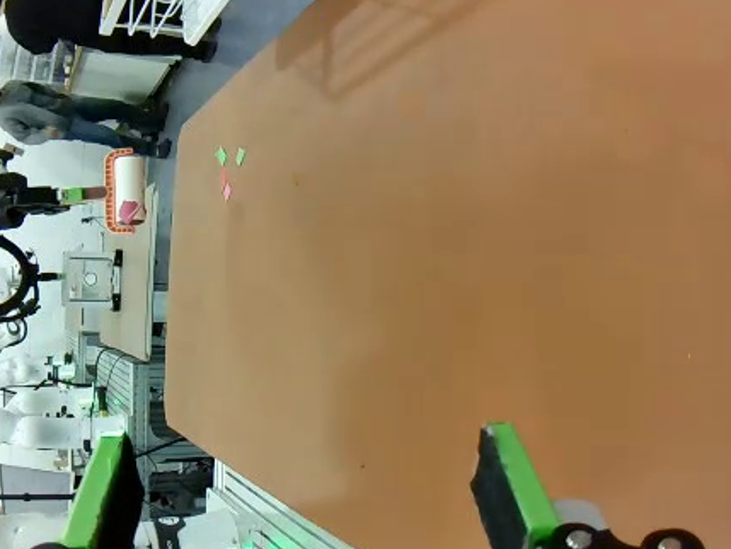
What's the camera depth reading for the table @ column 539, row 179? The camera is 415 millimetres from the table @ column 539, row 179.
How much farther off is point column 341, row 427 than point column 503, row 80? By about 161 millimetres.
how far apart the table @ column 539, row 179 and point column 503, row 80 93 millimetres or so.
How far does the camera sit from point column 208, row 268? It's about 1086 millimetres away.
is point column 234, row 166 behind point column 716, row 335 depth-wise
Answer yes or no. Yes.
Give the 3D distance separating point column 234, row 166 and point column 249, row 357. They're about 337 millimetres apart.
